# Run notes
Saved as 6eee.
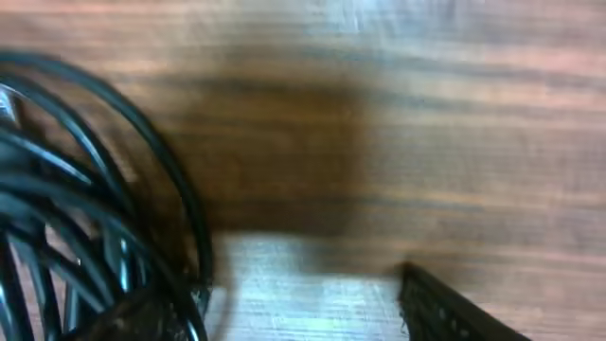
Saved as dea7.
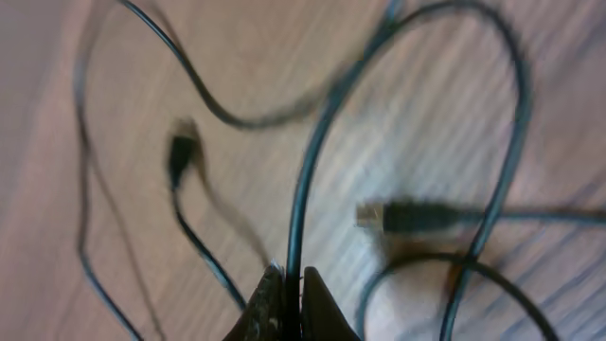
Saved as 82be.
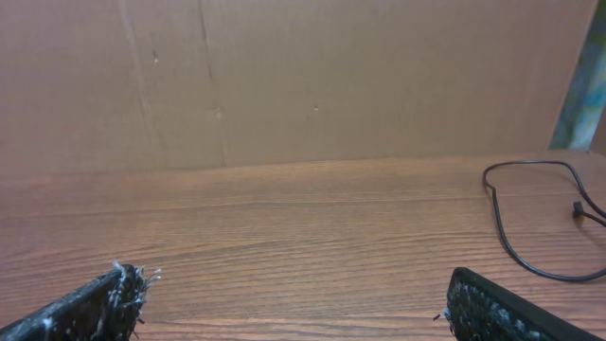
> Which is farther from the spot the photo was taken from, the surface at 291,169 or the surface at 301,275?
the surface at 291,169
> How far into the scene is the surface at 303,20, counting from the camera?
about 53.3 cm
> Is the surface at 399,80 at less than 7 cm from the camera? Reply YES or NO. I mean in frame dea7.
NO
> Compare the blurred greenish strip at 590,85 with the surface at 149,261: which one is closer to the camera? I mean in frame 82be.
the surface at 149,261
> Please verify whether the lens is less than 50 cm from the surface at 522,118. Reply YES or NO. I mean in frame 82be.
NO
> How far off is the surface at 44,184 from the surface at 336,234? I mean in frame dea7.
about 31.8 cm
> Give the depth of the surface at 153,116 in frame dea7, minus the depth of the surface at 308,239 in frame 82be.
-17.8 cm
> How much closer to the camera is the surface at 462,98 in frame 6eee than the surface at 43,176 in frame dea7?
22.9 cm
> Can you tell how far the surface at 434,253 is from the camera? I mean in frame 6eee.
about 9.4 cm
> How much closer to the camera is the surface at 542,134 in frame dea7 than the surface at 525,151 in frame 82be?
50.2 cm
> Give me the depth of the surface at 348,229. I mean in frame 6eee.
about 9.3 cm
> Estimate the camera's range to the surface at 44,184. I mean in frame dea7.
about 31.0 cm
